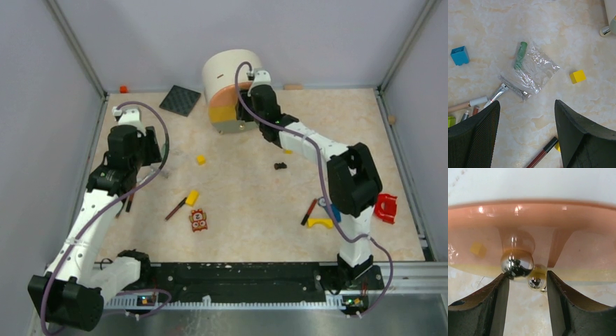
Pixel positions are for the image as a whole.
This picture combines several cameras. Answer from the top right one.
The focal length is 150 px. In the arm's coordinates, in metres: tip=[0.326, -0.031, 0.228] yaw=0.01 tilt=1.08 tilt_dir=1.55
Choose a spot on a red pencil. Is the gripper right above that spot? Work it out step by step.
Red pencil: at (543, 152)
Where the gripper would land: (521, 110)
Error right in the image: about 0.051 m
Error up in the image: about -0.091 m
Image right, in the arm's axes = (cos(yaw), sin(yaw)) = (cos(0.01), sin(0.01)) = (1.000, 0.010)
Image up, in the arm's axes = (-sin(yaw), cos(yaw)) = (-0.010, 1.000)
Move = error right * image right + error up * image up = 0.051 * (1.000, 0.010) + (-0.091) * (-0.010, 1.000) = (0.052, -0.090) m
Goal = tip + move = (0.326, -0.031) + (0.052, -0.090) = (0.378, -0.121) m
Distance to move = sqrt(0.052^2 + (-0.090)^2) = 0.104 m
Lined up (within 0.02 m)? 0.104 >= 0.02, so no
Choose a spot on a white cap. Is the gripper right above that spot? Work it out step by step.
White cap: at (478, 100)
Where the gripper would land: (521, 110)
Error right in the image: about -0.097 m
Error up in the image: about 0.021 m
Image right, in the arm's axes = (cos(yaw), sin(yaw)) = (cos(0.01), sin(0.01)) = (1.000, 0.010)
Image up, in the arm's axes = (-sin(yaw), cos(yaw)) = (-0.010, 1.000)
Move = error right * image right + error up * image up = -0.097 * (1.000, 0.010) + 0.021 * (-0.010, 1.000) = (-0.097, 0.020) m
Goal = tip + move = (0.326, -0.031) + (-0.097, 0.020) = (0.229, -0.011) m
Distance to move = sqrt((-0.097)^2 + 0.020^2) = 0.099 m
Lined up (within 0.02 m)? 0.099 >= 0.02, so no
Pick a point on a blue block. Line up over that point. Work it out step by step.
Blue block: at (460, 56)
Where the gripper would land: (521, 110)
Error right in the image: about -0.140 m
Error up in the image: about 0.118 m
Image right, in the arm's axes = (cos(yaw), sin(yaw)) = (cos(0.01), sin(0.01)) = (1.000, 0.010)
Image up, in the arm's axes = (-sin(yaw), cos(yaw)) = (-0.010, 1.000)
Move = error right * image right + error up * image up = -0.140 * (1.000, 0.010) + 0.118 * (-0.010, 1.000) = (-0.141, 0.117) m
Goal = tip + move = (0.326, -0.031) + (-0.141, 0.117) = (0.185, 0.086) m
Distance to move = sqrt((-0.141)^2 + 0.117^2) = 0.183 m
Lined up to begin with (within 0.02 m)? 0.183 >= 0.02, so no
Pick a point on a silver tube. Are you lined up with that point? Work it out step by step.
Silver tube: at (496, 93)
Where the gripper would land: (521, 110)
Error right in the image: about -0.057 m
Error up in the image: about 0.038 m
Image right, in the arm's axes = (cos(yaw), sin(yaw)) = (cos(0.01), sin(0.01)) = (1.000, 0.010)
Image up, in the arm's axes = (-sin(yaw), cos(yaw)) = (-0.010, 1.000)
Move = error right * image right + error up * image up = -0.057 * (1.000, 0.010) + 0.038 * (-0.010, 1.000) = (-0.057, 0.037) m
Goal = tip + move = (0.326, -0.031) + (-0.057, 0.037) = (0.269, 0.006) m
Distance to move = sqrt((-0.057)^2 + 0.037^2) = 0.068 m
Lined up (within 0.02 m)? 0.068 >= 0.02, so no
